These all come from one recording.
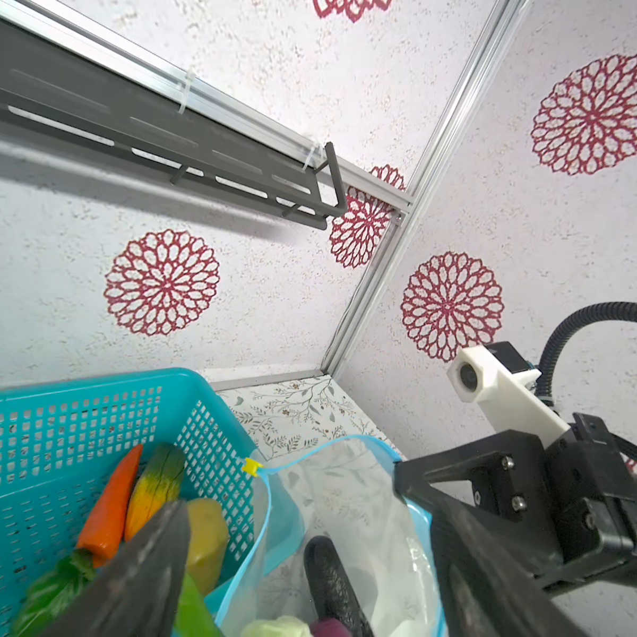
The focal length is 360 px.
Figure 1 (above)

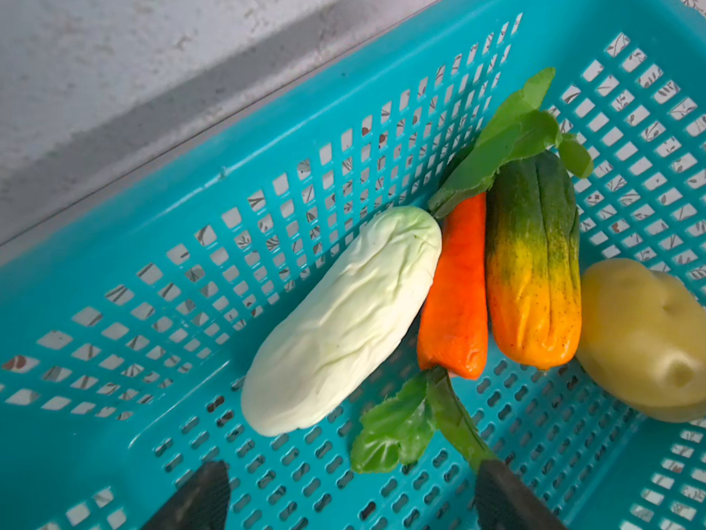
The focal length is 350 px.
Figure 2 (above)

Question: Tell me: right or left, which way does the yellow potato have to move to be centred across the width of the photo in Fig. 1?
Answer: Right

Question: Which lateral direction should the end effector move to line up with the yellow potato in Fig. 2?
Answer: Right

